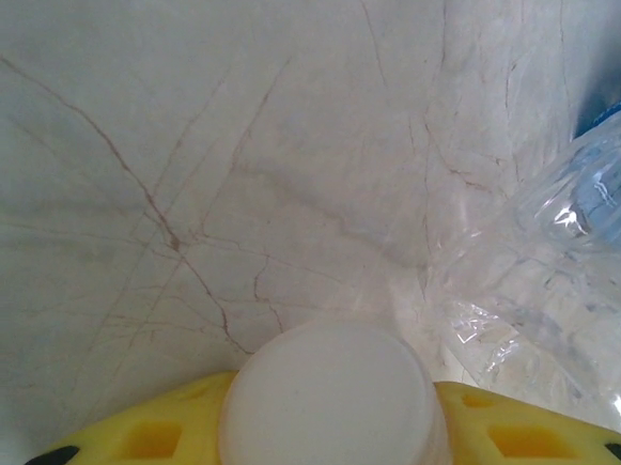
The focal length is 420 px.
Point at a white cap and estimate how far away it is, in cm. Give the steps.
Pixel: (331, 415)
Edge pixels: (223, 410), (440, 410)
Size in the image = 440 − 223 = 217 px
Real size ≈ 3.7 cm
Distance from the camera = focal length × real size ÷ size in the image = 420 × 3.7 ÷ 217 = 7.2 cm
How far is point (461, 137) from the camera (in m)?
0.103
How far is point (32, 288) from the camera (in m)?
0.063
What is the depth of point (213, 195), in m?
0.073
